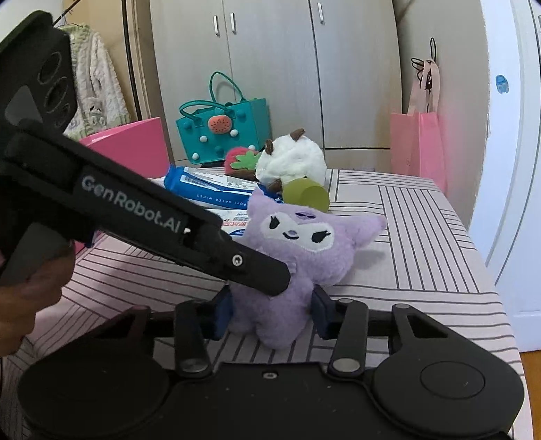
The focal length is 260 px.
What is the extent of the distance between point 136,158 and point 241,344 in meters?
0.328

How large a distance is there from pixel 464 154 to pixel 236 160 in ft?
1.673

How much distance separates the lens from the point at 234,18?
0.825 metres

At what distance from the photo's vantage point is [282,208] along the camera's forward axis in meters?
0.181

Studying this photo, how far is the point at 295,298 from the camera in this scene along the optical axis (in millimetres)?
134

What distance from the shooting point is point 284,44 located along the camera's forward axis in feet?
2.844

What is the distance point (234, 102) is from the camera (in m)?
1.012

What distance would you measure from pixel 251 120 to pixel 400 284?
2.686 feet

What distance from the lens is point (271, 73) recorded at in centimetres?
93.8

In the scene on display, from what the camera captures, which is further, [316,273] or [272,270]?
[316,273]

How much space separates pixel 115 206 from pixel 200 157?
958 mm

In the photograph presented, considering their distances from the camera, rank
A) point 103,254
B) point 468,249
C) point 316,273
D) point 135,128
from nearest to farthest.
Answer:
point 316,273
point 468,249
point 103,254
point 135,128

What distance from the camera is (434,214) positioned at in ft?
0.817

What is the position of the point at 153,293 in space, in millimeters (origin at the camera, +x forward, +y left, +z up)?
(181, 91, -57)

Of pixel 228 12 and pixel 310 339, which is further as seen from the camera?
pixel 228 12

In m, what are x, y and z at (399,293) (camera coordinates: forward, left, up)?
(0.159, -0.090, -0.051)

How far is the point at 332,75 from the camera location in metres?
0.907

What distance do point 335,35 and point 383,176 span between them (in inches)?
32.38

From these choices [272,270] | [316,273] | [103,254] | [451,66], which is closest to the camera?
[272,270]

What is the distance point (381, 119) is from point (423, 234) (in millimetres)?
923

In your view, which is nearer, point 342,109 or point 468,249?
point 468,249

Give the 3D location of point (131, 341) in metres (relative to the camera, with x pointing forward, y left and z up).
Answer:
(0.061, 0.040, -0.035)

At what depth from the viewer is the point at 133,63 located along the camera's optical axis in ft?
3.439
